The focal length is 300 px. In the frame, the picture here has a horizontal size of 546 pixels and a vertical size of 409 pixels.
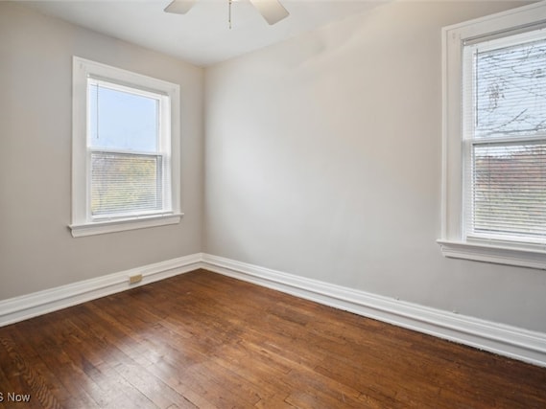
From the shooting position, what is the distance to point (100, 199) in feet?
10.0

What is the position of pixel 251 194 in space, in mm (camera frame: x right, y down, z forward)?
(-238, -111, 3447)

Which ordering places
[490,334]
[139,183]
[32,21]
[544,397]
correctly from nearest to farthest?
[544,397]
[490,334]
[32,21]
[139,183]

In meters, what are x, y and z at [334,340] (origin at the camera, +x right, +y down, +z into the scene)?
(0.46, 1.01, 2.20)

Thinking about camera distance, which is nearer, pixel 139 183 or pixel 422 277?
pixel 422 277

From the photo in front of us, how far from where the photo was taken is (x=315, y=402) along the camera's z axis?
62.5 inches

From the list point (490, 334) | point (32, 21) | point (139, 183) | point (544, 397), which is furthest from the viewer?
point (139, 183)

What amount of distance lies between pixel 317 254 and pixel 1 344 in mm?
2517

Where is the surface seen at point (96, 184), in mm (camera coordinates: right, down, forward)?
(-1739, -199, 3016)

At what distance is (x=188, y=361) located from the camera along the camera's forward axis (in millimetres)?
1973

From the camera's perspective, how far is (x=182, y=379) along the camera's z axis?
1.79 meters

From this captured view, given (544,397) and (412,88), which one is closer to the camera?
(544,397)

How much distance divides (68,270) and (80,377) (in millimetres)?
1337

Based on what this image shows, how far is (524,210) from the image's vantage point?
6.26 ft

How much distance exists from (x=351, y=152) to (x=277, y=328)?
5.29 ft

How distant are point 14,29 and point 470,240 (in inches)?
153

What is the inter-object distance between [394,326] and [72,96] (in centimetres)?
347

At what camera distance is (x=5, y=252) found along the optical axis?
2.49 metres

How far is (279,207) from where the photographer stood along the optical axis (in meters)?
3.18

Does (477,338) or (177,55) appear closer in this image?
(477,338)

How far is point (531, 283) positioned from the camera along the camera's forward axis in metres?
1.89

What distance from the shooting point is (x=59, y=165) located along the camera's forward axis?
2761 millimetres

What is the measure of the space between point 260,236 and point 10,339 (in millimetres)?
2200
